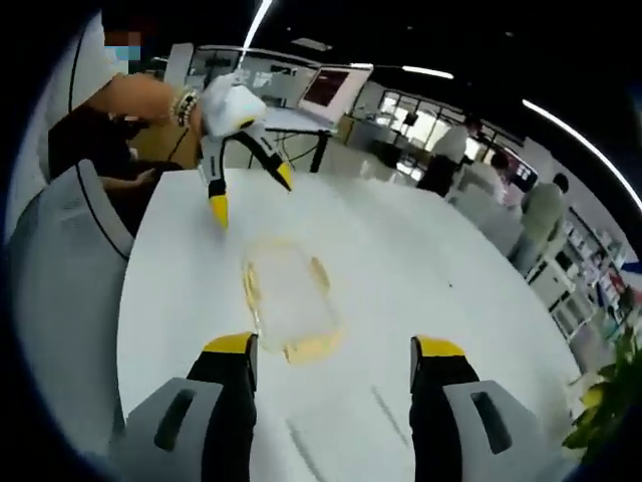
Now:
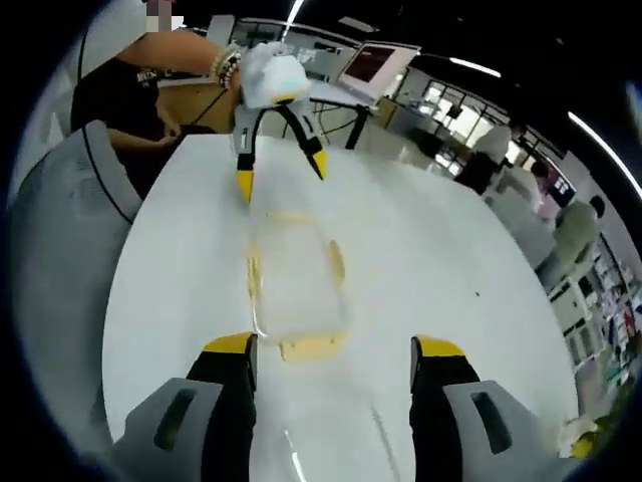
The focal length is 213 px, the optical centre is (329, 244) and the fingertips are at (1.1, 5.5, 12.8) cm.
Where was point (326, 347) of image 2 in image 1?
[325, 349]
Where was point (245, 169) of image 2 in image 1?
[217, 194]
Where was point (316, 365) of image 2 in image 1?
[318, 363]
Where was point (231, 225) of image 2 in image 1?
[216, 252]
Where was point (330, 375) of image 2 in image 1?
[331, 373]
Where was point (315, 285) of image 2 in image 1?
[305, 297]
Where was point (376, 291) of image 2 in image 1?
[360, 296]
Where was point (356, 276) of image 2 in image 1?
[340, 285]
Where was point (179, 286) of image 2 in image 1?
[183, 310]
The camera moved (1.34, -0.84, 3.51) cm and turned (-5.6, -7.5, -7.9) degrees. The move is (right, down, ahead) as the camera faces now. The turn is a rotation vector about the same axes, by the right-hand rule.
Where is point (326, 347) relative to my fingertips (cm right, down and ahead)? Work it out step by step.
Same point in image 1: (325, 349)
Lens distortion: small
With the camera's turn undone = (325, 349) rotated by (5.6, 7.5, 7.9) degrees = (340, 325)
Disparity in y = 325 − 347 = -22 px
Pixels from centre = 325 − 244 = 81 px
Depth = (focal length × move down − pixels from centre × move ahead) ÷ disparity = (213 × (-0.84) − 81 × 3.51) ÷ (-22) = (-178.92 − 284.31) ÷ (-22) = -463.23 ÷ (-22) = 21.1 cm
Right of the camera ≈ -0.3 cm
Down from the camera ≈ 11.2 cm
Offset = (right, down, depth) − fingertips = (-0.3, 11.2, 21.1) − (1.1, 5.5, 12.8) = (-1.4, 5.7, 8.3) cm
Between the fingers? no
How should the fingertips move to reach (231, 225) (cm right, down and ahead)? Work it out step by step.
Same point in image 1: (216, 252)
Lens distortion: too large to triangulate
Estimated depth ≈ 27.1 cm
Right of the camera ≈ -13.6 cm
Down from the camera ≈ -2.6 cm
Offset = (right, down, depth) − fingertips = (-13.6, -2.6, 27.1) − (1.1, 5.5, 12.8) = (-14.7, -8.1, 14.3) cm
Between the fingers? no
